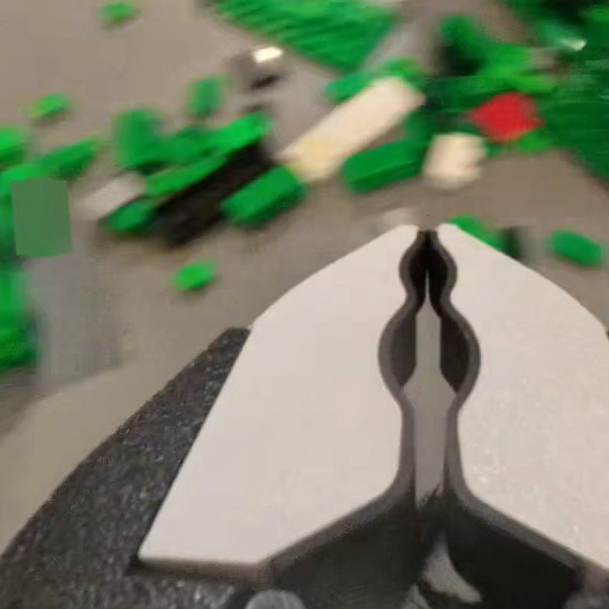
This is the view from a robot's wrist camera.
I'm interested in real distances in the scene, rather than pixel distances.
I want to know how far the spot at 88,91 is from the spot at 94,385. ~116 mm.
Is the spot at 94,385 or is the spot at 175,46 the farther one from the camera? The spot at 175,46.
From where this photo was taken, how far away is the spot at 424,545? ~166 mm.
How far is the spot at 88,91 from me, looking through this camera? ~252 mm.
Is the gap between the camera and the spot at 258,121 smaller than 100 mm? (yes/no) No.
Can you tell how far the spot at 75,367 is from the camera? ~212 mm.
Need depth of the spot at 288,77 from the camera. ~232 mm.
